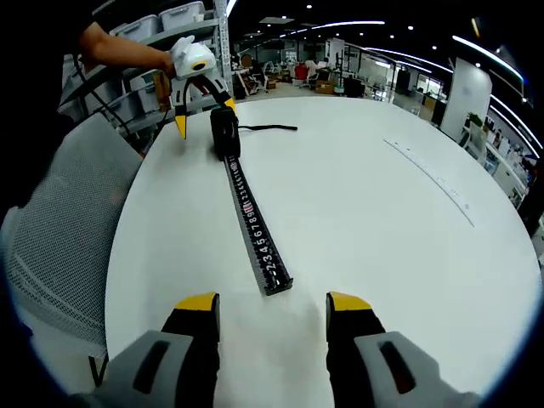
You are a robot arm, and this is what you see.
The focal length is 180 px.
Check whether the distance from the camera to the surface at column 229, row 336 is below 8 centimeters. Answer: No
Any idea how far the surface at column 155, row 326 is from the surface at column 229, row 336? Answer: 7.5 centimeters
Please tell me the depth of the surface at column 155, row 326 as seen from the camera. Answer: 11.5 centimeters
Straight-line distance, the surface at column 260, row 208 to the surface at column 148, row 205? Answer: 17.8 centimeters
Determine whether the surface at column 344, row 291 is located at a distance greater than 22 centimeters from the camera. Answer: No
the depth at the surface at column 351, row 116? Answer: 47.0 centimeters
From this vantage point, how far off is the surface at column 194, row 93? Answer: 88.7 centimeters
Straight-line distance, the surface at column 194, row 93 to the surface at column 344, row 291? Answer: 124.7 centimeters
